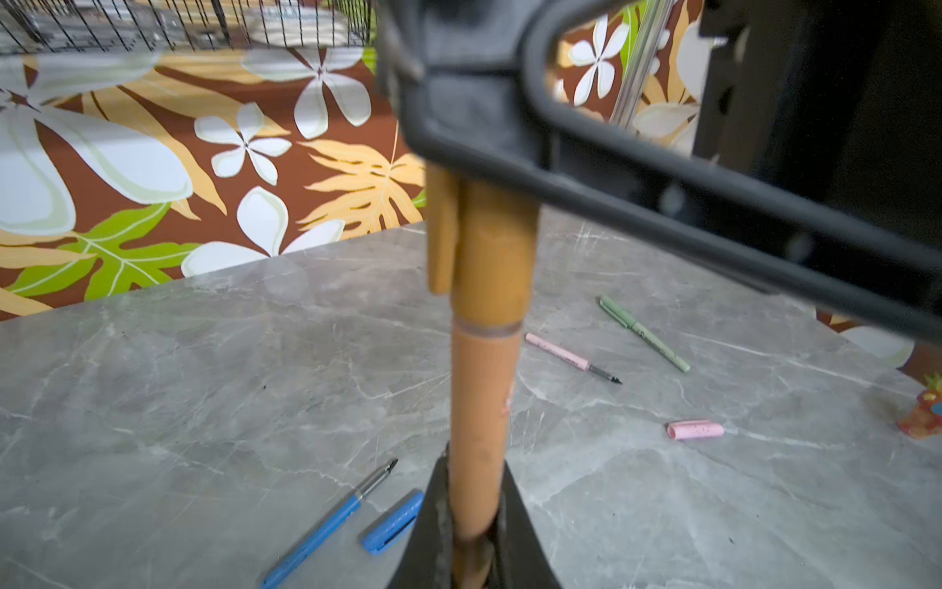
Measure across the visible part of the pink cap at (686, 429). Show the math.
True span ≈ 6.2 cm
Edge pixels: (667, 431), (722, 427)
Span in pixels = √((722 - 667)² + (431 - 427)²) = 55 px
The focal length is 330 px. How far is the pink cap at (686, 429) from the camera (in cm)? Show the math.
Distance from the camera = focal length × true span / span in pixels = 330 × 6.2 / 55 = 37.2 cm
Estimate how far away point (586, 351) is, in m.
0.427
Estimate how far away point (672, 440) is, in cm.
35.2
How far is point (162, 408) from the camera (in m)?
0.336
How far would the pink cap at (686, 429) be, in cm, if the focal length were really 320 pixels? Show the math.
Distance from the camera = focal length × true span / span in pixels = 320 × 6.2 / 55 = 36.1 cm
